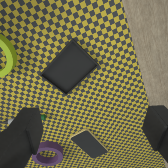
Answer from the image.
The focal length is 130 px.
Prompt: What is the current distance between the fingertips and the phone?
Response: around 40.2cm

